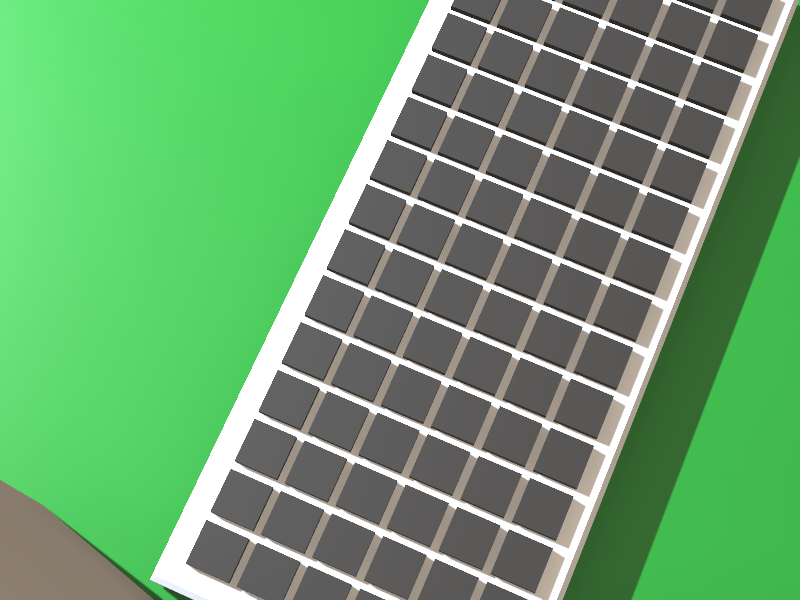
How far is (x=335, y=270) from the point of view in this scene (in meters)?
0.49

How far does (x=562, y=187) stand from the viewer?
49.7 cm

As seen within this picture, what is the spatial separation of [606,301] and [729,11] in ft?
0.41

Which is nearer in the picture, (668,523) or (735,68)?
(668,523)

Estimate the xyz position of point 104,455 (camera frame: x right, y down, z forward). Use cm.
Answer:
(-10.5, 5.5, 48.6)

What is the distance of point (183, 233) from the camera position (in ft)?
1.68

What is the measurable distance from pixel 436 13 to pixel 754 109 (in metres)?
0.12

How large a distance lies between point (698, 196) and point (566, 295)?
0.207ft

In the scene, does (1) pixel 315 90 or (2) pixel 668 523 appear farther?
(1) pixel 315 90

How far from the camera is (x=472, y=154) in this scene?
50.1 centimetres

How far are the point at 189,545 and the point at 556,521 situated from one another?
0.12 m

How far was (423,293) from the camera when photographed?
0.49 metres

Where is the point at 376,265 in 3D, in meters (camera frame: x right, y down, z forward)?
(-0.008, -0.012, 0.489)

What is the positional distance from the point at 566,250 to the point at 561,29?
0.289 ft

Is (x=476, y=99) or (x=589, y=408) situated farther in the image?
(x=476, y=99)

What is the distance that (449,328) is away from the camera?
0.48 meters

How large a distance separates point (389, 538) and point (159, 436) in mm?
92

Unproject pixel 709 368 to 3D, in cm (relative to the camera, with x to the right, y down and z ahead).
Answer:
(11.2, 2.5, 49.5)

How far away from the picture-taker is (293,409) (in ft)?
1.55

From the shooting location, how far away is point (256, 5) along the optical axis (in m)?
0.54

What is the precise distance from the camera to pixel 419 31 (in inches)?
20.45
